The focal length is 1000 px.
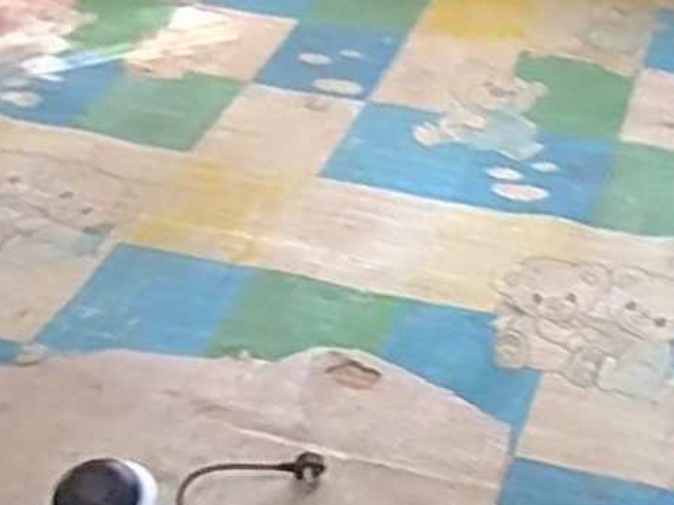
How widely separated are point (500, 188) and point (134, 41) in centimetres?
65.7

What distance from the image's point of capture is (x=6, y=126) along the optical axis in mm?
1489

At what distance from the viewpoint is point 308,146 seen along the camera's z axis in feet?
4.705

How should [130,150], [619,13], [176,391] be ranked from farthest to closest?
[619,13]
[130,150]
[176,391]

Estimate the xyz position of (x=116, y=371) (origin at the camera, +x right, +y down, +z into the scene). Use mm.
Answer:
(-233, 131, 1125)

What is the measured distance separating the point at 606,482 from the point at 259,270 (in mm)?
505

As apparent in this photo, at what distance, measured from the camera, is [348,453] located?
1013 mm

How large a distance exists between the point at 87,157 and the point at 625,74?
2.577 ft

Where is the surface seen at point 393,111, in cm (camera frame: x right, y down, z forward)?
(8.7, -20.4, 149.7)

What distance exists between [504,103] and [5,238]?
27.42 inches

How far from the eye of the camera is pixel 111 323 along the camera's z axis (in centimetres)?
118.7

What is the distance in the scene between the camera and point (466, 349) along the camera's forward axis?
1109mm

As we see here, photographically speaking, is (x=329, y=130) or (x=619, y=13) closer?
(x=329, y=130)

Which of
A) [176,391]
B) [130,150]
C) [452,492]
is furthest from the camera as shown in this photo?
[130,150]

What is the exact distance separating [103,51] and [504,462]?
3.198 feet

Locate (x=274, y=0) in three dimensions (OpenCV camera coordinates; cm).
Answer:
(-9.4, -41.2, 174.2)

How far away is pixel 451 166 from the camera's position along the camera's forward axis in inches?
54.41

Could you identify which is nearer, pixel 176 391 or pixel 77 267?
pixel 176 391

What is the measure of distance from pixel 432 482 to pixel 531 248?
14.89 inches

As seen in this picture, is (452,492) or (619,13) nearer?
(452,492)

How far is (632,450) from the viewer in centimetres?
98.4

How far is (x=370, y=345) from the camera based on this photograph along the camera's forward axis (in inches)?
44.70

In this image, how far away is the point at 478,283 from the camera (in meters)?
1.195
